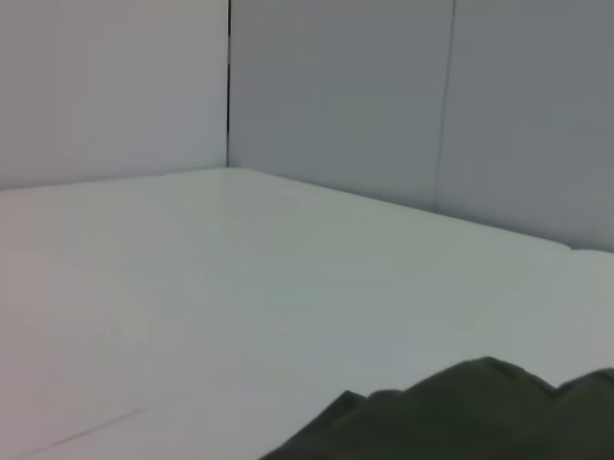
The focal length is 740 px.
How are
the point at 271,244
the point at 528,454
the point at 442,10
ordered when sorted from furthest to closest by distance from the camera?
the point at 442,10 → the point at 271,244 → the point at 528,454

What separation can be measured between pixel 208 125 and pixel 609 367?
0.792m

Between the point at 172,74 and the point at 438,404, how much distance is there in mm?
792

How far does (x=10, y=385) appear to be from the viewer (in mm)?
444

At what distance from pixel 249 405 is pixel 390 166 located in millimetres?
627

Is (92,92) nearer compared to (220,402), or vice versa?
(220,402)

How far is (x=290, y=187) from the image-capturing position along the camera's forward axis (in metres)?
1.075

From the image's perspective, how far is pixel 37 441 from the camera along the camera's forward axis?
384mm

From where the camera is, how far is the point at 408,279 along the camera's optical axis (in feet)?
2.233

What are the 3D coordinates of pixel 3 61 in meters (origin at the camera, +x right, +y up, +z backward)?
(-0.374, 0.208, -0.925)

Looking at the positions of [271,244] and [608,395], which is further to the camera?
[271,244]

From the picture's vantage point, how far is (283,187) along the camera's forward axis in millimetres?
1073

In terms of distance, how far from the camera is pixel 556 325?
58.6cm

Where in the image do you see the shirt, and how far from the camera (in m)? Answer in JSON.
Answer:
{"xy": [478, 459], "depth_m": 0.383}

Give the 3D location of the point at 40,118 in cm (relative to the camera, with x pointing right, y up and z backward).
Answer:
(-34.6, 14.5, -97.4)

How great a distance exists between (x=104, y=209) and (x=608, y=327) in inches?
22.81

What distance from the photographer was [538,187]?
869mm

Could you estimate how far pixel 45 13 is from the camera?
951 millimetres
